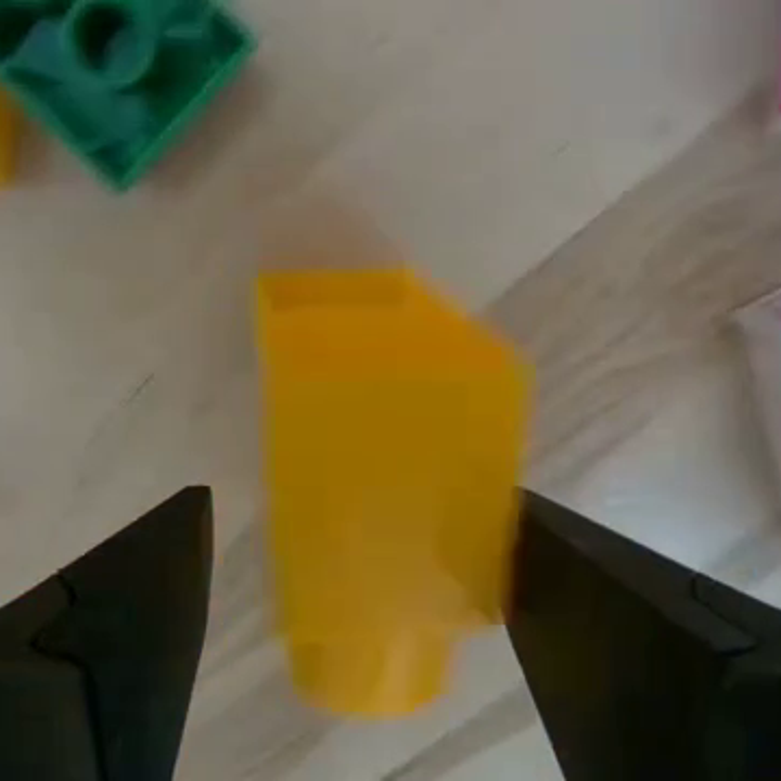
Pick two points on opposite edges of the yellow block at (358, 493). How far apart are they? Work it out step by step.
Physical span ≈ 3.1 cm
Edges: (270, 493), (515, 493)
Apparent span = 515 − 270 = 245 px
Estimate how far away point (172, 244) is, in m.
0.135
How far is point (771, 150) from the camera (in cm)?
13.7
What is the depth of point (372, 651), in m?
0.095
